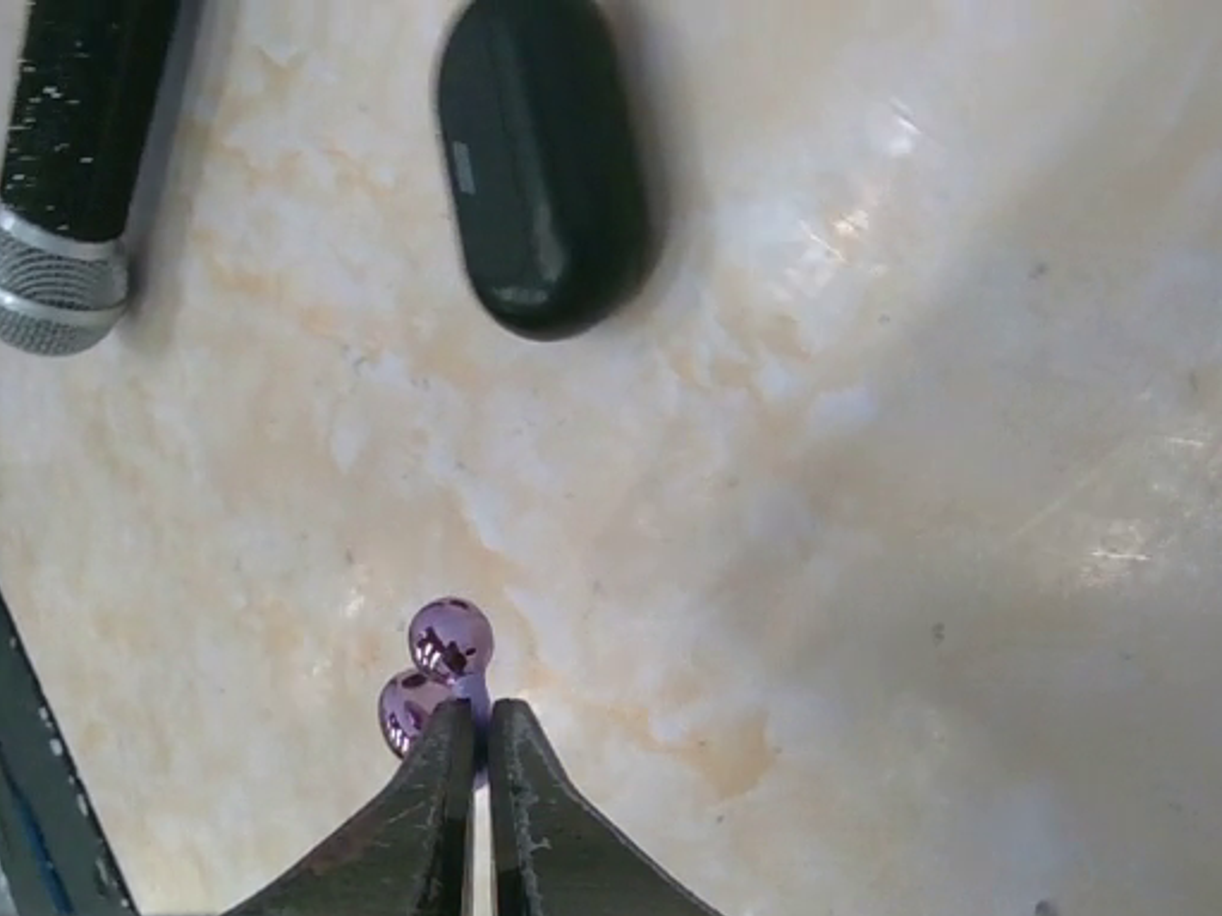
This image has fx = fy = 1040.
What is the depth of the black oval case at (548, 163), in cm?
19.6
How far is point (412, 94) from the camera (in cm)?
23.8
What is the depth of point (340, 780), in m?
0.292
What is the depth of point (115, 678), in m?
0.406
